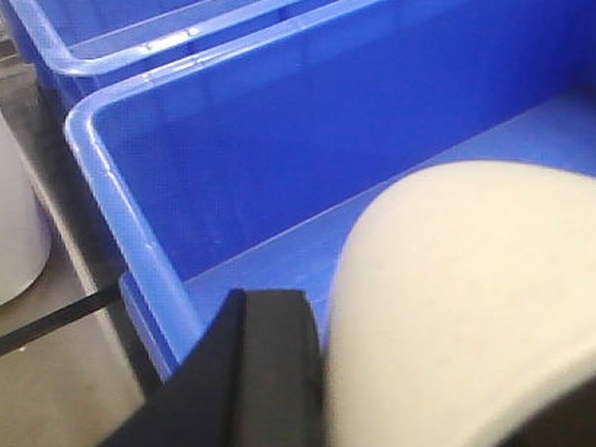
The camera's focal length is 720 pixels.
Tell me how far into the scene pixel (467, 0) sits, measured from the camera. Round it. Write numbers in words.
forty-seven centimetres
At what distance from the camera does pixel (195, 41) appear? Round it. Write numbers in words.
forty-three centimetres
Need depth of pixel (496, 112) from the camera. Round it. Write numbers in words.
fifty-six centimetres
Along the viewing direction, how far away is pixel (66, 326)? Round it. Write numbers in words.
fifty centimetres
